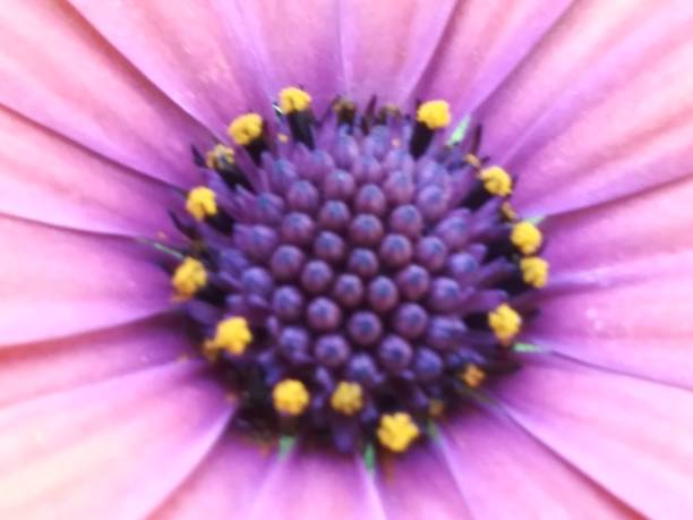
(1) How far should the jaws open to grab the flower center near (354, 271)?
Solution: 1.2 cm
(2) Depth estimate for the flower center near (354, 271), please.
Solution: 6.6 cm
